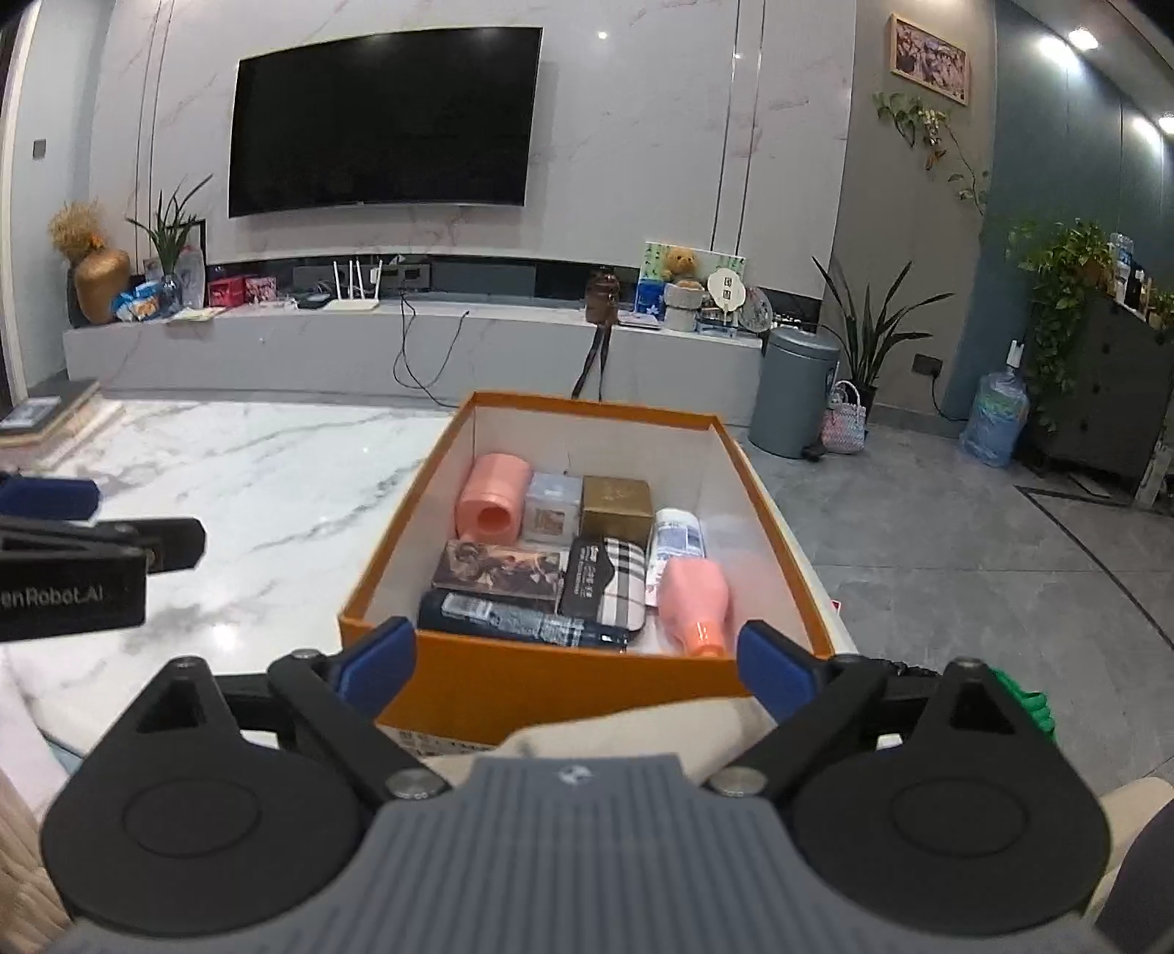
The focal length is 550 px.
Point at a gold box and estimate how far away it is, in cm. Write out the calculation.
Location: (617, 503)
Edge pixels: (582, 509), (654, 516)
Span in pixels = sqrt((654 - 582)^2 + (516 - 509)^2) = 72 px
Actual span ≈ 6.0 cm
Depth = focal length * actual span / span in pixels = 550 * 6.0 / 72 = 45.8 cm
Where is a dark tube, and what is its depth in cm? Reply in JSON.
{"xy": [514, 621], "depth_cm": 33.9}
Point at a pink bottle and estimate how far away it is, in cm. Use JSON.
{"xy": [694, 599], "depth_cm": 35.9}
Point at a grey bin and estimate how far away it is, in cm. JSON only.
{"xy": [797, 390], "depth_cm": 165.9}
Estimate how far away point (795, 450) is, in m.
1.75
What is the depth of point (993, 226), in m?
1.69
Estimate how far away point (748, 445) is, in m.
1.81
